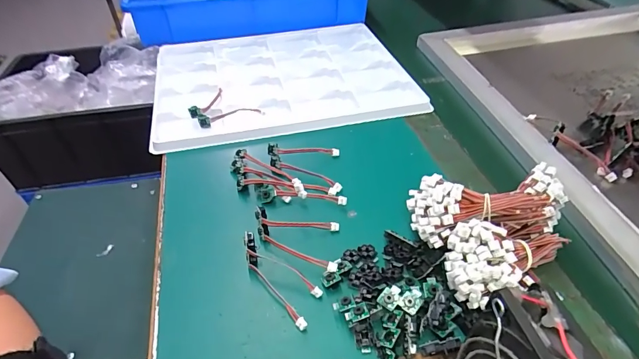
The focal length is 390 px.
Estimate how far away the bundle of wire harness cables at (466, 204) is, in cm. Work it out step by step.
Endpoints: (410, 216), (568, 198)
True size ~ 14.2 cm
Size in pixels = sqrt((568 - 410)**2 + (216 - 198)**2) = 159 px
Depth = focal length * true size / size in pixels = 390 * 14.2 / 159 = 34.8 cm
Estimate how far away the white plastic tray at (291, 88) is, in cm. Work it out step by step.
Endpoints: (149, 137), (427, 95)
True size ~ 42.0 cm
Size in pixels = sqrt((427 - 149)**2 + (137 - 95)**2) = 281 px
Depth = focal length * true size / size in pixels = 390 * 42.0 / 281 = 58.3 cm
